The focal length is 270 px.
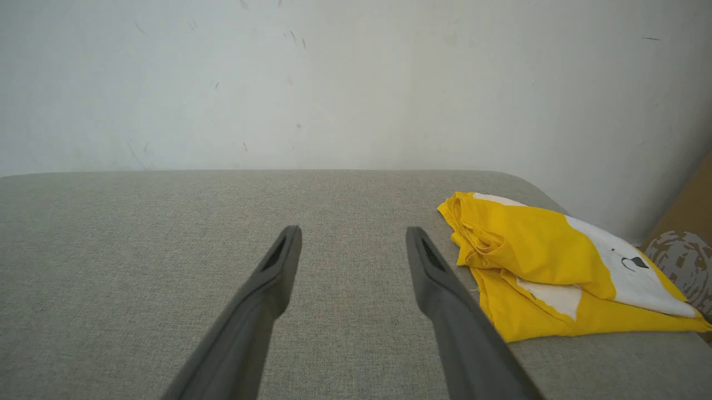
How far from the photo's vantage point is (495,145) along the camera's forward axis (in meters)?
0.59

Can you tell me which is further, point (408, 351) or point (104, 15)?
point (104, 15)

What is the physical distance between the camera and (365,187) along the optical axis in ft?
1.36

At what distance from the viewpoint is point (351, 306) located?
9.20 inches

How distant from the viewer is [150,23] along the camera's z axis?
0.48m

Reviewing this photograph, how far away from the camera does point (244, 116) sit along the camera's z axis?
566 mm

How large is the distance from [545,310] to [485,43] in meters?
0.47

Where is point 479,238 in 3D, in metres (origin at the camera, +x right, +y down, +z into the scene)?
(0.125, 0.041, 0.274)

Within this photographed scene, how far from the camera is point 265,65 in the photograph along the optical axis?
1.685ft

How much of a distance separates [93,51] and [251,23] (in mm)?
321

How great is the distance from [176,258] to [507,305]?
311 mm

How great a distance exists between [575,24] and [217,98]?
0.69m

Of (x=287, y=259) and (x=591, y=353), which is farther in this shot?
(x=591, y=353)

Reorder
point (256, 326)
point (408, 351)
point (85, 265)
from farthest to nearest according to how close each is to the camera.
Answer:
point (85, 265), point (408, 351), point (256, 326)

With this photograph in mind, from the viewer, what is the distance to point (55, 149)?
611mm

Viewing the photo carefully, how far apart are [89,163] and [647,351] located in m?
0.99

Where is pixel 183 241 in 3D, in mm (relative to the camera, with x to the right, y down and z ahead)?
(-185, 47, 295)

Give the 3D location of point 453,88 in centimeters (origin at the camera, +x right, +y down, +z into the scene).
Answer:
(19.3, -21.5, 53.3)

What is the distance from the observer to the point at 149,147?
0.60 m

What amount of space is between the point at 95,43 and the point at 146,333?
588 millimetres

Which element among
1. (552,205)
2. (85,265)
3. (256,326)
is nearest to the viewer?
(256,326)

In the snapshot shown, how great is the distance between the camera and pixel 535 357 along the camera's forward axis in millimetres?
207

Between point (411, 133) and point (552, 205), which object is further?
point (411, 133)
